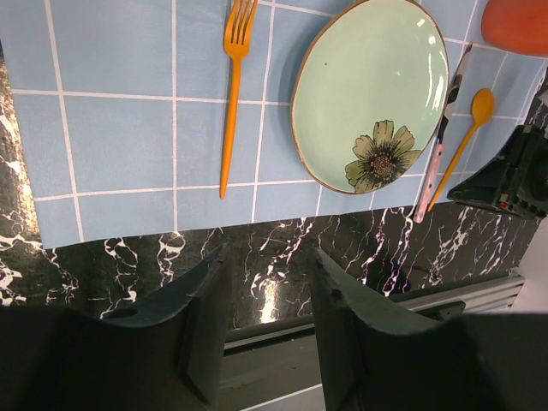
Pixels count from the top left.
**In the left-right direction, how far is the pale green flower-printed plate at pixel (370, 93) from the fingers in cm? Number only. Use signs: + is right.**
10.1

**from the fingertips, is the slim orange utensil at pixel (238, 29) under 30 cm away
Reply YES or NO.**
YES

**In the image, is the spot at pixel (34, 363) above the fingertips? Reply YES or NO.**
NO

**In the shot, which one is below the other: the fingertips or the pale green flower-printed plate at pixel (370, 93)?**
the fingertips

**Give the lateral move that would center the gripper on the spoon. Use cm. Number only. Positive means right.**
27.8

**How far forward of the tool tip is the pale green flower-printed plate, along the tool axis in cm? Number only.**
24.1

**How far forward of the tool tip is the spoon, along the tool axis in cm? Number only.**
31.6

